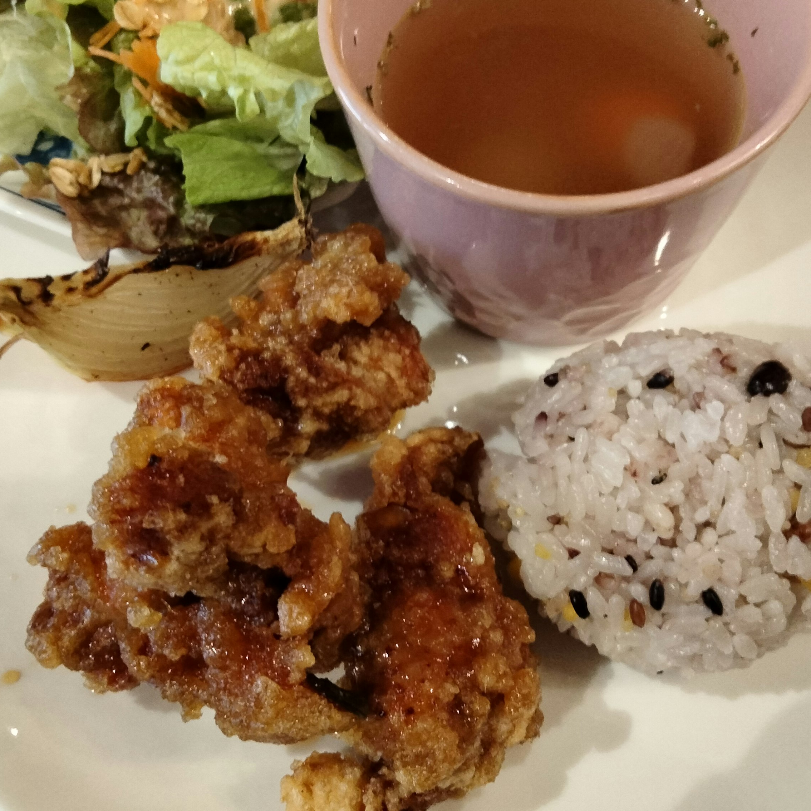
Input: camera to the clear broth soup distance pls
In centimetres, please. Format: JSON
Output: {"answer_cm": 23.0}
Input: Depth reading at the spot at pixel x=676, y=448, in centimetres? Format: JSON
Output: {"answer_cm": 19.6}
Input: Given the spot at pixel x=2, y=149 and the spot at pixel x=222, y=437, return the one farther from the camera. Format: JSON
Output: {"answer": "spot at pixel x=2, y=149"}
